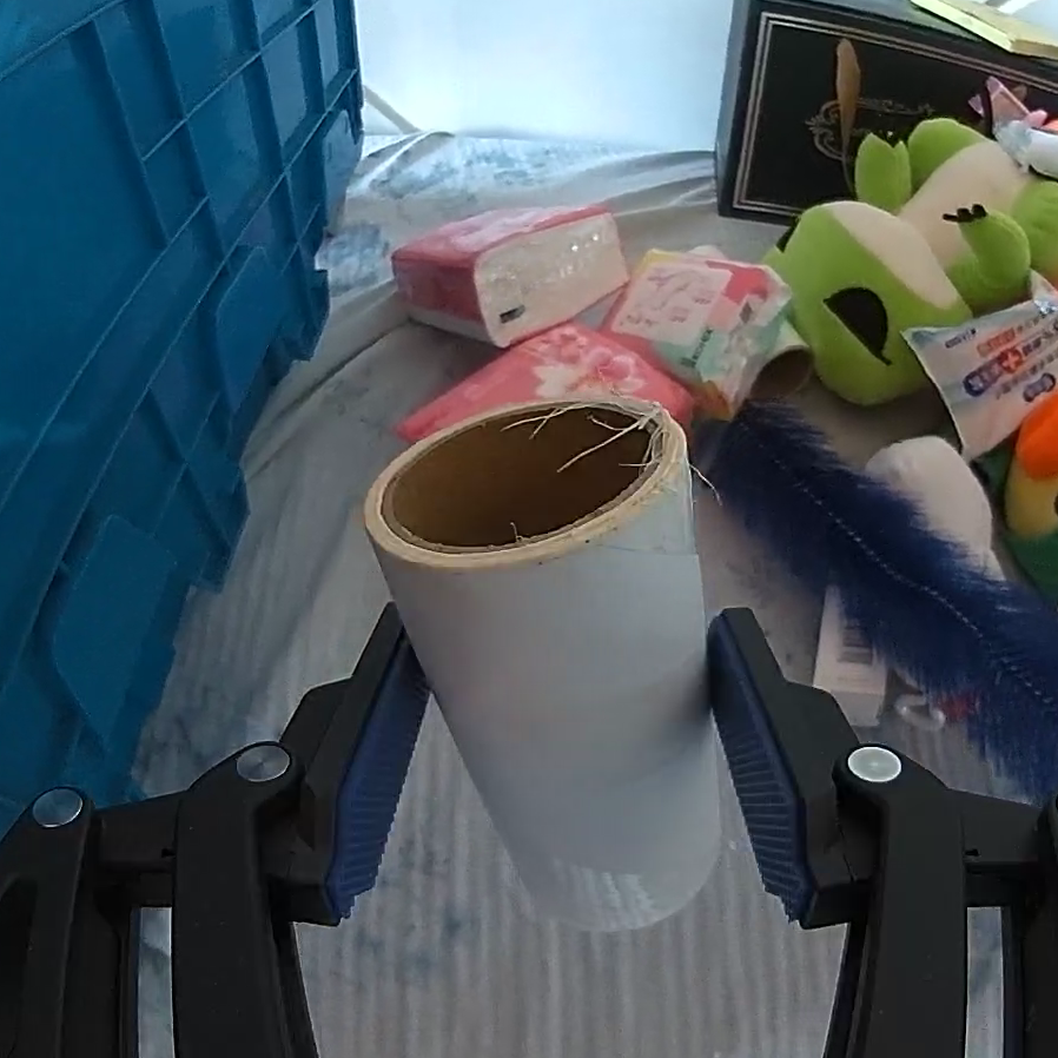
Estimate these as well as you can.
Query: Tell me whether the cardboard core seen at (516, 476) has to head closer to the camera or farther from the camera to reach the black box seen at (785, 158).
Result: farther
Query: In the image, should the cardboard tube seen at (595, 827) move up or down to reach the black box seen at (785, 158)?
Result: up
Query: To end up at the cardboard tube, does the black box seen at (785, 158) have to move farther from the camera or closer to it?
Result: closer
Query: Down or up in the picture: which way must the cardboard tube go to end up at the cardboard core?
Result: up
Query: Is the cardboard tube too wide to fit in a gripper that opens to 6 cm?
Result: no
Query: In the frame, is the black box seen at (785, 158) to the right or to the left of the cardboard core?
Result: right
